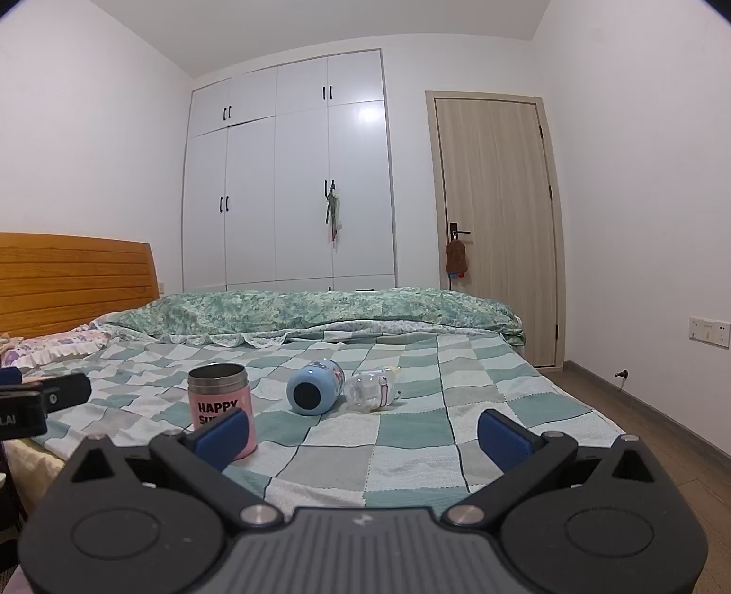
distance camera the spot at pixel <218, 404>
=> 36.4 cm.
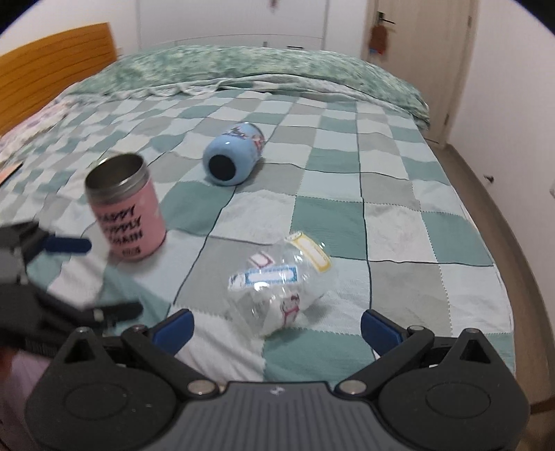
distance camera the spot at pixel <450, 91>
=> 146.9 cm.
